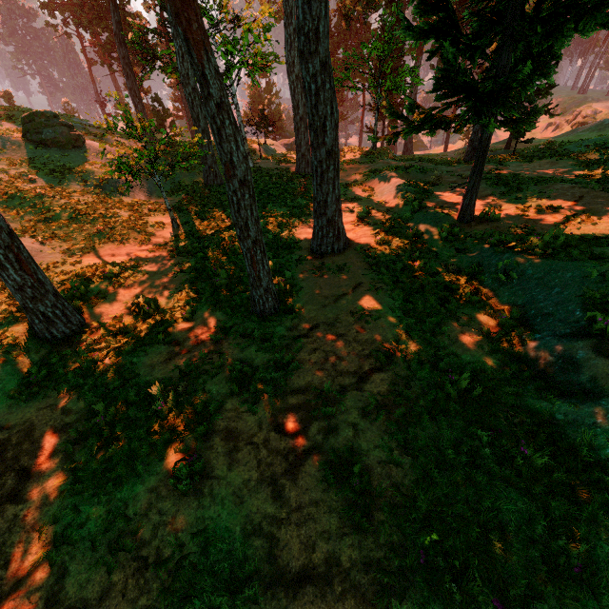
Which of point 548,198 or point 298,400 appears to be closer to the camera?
point 298,400

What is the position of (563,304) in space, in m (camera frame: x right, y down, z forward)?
(5.56, 0.01, 6.53)

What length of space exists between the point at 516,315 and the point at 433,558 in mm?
5443

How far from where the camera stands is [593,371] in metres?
5.27

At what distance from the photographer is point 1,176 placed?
49.3 feet

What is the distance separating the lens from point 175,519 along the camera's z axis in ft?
15.3

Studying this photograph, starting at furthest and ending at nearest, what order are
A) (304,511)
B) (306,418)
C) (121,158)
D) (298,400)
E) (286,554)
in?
1. (121,158)
2. (298,400)
3. (306,418)
4. (304,511)
5. (286,554)

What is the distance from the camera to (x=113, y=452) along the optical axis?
18.4 ft

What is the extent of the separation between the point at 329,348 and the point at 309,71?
735 centimetres

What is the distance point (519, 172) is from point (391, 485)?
1873 cm

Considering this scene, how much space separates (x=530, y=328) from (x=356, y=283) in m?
4.43

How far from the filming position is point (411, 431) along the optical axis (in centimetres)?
525

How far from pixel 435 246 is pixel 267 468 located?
8.84m

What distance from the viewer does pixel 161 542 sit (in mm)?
4422

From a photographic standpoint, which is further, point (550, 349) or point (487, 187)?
point (487, 187)

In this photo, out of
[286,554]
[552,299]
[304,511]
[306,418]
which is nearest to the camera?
[286,554]

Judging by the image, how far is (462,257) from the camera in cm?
953

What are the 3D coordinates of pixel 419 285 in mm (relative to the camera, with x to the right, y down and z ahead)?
(3280, -531, 8711)

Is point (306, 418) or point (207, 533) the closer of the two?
point (207, 533)

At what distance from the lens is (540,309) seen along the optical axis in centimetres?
690

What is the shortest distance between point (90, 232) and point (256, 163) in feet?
53.9

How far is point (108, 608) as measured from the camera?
3904mm

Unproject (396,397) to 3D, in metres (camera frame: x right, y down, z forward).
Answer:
(1.76, 1.78, 5.85)
